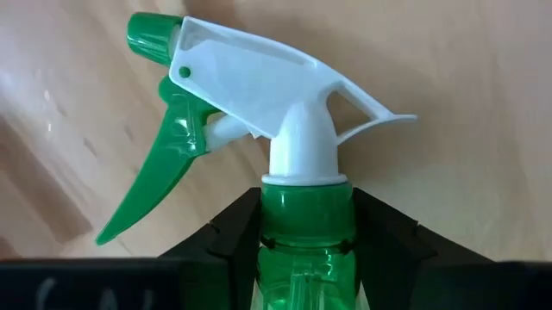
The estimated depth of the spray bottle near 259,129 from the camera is 8.5 cm.
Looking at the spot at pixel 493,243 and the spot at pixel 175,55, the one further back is the spot at pixel 493,243.
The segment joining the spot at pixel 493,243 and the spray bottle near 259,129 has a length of 12.0 cm.
